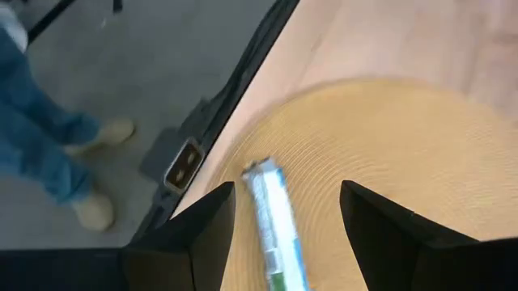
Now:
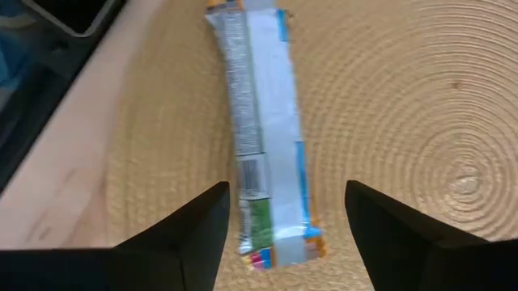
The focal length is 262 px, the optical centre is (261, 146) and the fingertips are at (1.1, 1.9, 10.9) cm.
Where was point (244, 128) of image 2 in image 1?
[266, 234]
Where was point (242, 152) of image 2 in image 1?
[266, 247]
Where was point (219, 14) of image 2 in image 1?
[249, 176]
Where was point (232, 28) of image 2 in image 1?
[256, 182]
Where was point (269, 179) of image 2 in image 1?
[283, 264]
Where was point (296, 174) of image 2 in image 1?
[296, 258]
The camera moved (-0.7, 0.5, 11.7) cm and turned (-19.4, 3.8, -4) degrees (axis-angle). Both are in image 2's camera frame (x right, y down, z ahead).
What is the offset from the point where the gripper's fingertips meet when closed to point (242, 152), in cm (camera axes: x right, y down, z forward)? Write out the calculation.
In image 1: (266, 247)
Lens distortion: small
Without the rotation = (266, 247) rotated by (19.4, -3.8, 4) degrees = (245, 153)
Disparity in x = 245 - 242 = 3 px, too small to triangulate
Depth by eye ≈ 11.0 cm
Right of the camera = (x - centre x) * depth / focal length = (242 - 261) * 11.0 / 262 = -0.8 cm
Down from the camera = (y - centre y) * depth / focal length = (152 - 146) * 11.0 / 262 = 0.3 cm
From the fingertips = (right, down, depth) - fingertips = (-0.8, 0.3, 11.0) - (1.1, 1.9, 10.9) = (-1.9, -1.6, 0.1) cm
Between the fingers? maybe
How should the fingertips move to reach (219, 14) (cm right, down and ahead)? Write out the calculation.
In image 1: (249, 176)
Lens distortion: small
Without the rotation = (249, 176) rotated by (19.4, -3.8, 4) degrees = (232, 85)
Disparity in y = 85 - 14 = 71 px
Pixels from centre = 85 - 146 = -61 px
Depth = (focal length * move down - pixels from centre * move ahead) / disparity = (262 * 0.5 - (-61) * 11.7) / 71 = (131 - (-713.7)) / 71 = 844.7 / 71 = 11.9 cm
Right of the camera = (x - centre x) * depth / focal length = (219 - 261) * 11.9 / 262 = -1.9 cm
Down from the camera = (y - centre y) * depth / focal length = (14 - 146) * 11.9 / 262 = -6.0 cm
From the fingertips = (right, down, depth) - fingertips = (-1.9, -6.0, 11.9) - (1.1, 1.9, 10.9) = (-3.0, -7.9, 1.0) cm
Between the fingers? no
